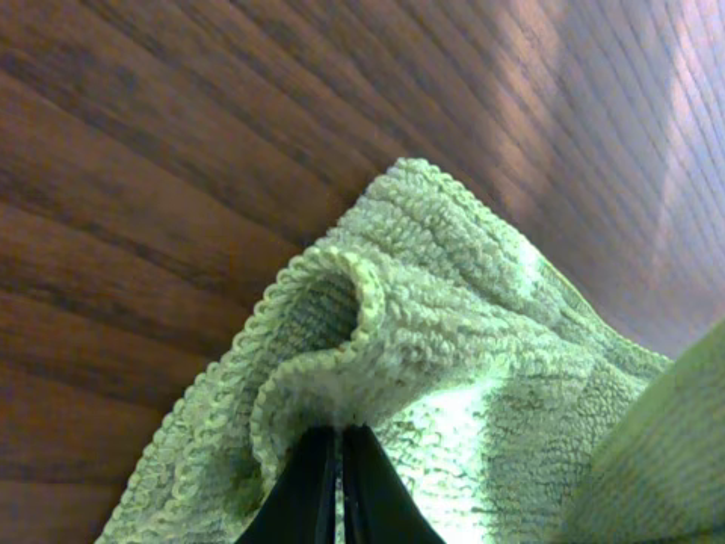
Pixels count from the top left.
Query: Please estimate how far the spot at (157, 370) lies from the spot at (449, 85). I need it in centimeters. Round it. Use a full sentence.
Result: Measured point to point, the spot at (157, 370) and the spot at (449, 85) are 7 centimeters apart.
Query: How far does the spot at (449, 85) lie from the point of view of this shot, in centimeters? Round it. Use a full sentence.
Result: The distance from the camera to the spot at (449, 85) is 9 centimeters.
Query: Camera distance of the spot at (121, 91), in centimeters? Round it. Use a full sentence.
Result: The spot at (121, 91) sits 6 centimeters from the camera.
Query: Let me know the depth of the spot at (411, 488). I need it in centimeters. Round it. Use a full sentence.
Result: The range from the camera to the spot at (411, 488) is 11 centimeters.
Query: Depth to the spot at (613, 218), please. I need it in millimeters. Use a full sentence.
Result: From the viewpoint of this photo, the spot at (613, 218) is 156 millimeters away.
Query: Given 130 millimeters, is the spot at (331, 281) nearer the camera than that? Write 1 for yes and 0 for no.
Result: 1
